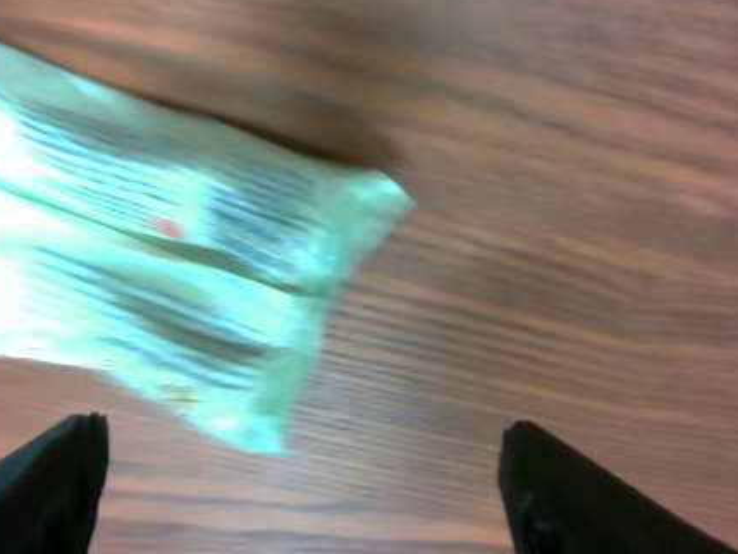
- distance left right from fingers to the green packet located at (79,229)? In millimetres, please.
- 48 millimetres left
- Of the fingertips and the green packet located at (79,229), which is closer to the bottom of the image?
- the fingertips
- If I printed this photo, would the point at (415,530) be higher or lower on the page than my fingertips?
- lower
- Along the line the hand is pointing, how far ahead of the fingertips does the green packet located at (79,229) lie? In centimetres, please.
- 3.9 centimetres
